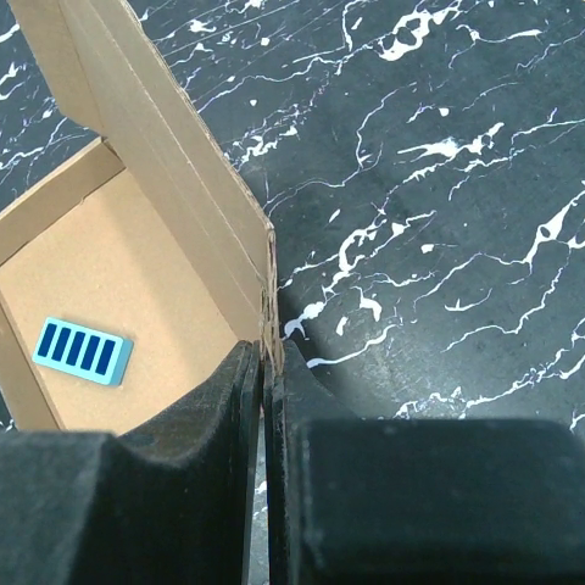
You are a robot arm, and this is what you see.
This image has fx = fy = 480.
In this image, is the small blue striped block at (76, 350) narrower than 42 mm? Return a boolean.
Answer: True
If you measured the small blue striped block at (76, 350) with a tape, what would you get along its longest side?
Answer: That's around 59 mm.
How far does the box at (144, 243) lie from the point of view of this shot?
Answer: Approximately 312 mm.
